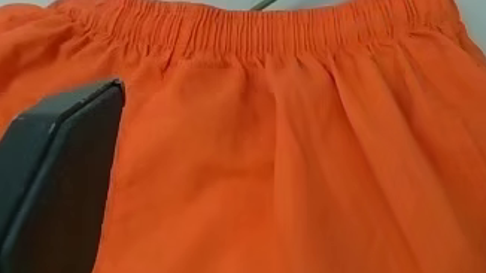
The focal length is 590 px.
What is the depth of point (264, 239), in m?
0.255
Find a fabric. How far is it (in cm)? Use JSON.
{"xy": [324, 224], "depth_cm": 24.9}
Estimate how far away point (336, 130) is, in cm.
27.1
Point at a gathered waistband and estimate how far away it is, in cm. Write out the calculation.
Pixel: (181, 27)
Edges: (88, 29), (459, 12)
Size in the image = sqrt((459 - 88)^2 + (29 - 12)^2) = 371 px
True size: about 20.3 cm
Distance = focal length * true size / size in the image = 590 * 20.3 / 371 = 32.3 cm
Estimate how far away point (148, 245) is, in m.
0.262
